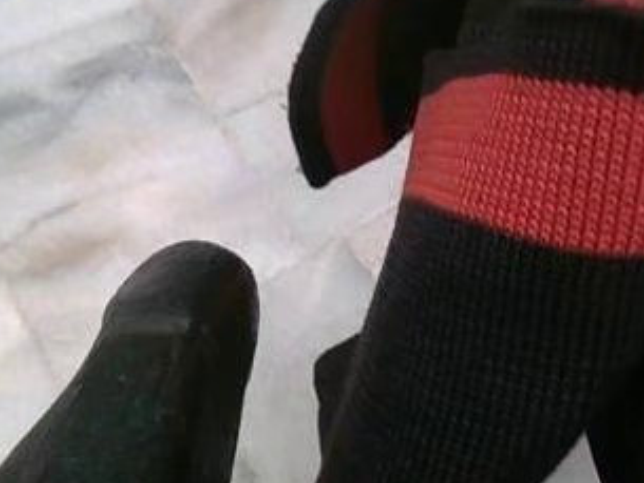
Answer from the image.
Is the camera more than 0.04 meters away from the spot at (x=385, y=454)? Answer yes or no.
yes
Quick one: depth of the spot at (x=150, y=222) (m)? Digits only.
0.889
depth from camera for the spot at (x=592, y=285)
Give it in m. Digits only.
0.069
